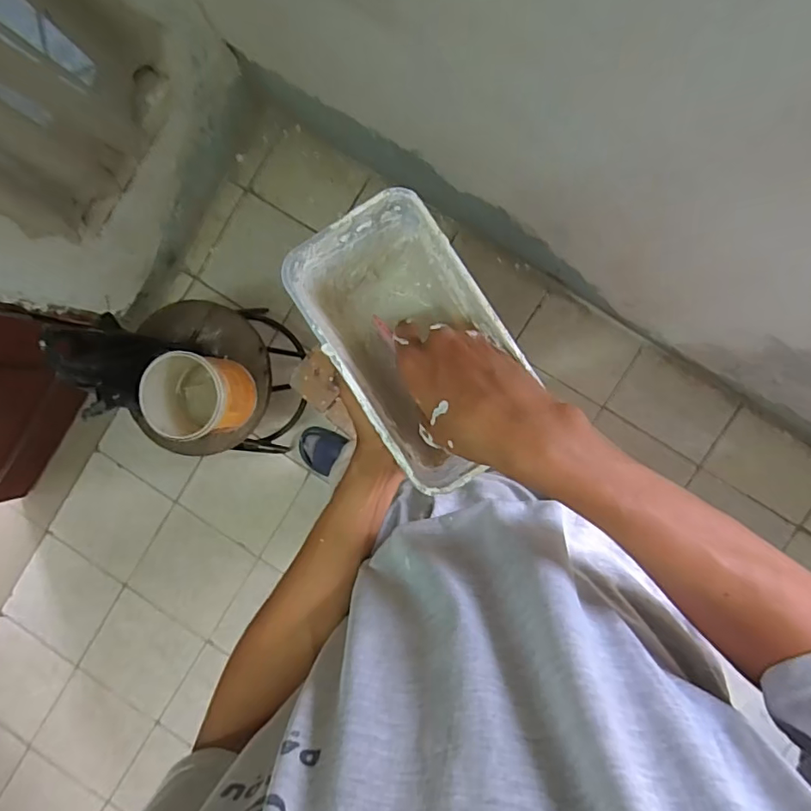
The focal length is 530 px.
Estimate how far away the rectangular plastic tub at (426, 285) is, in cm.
42.4
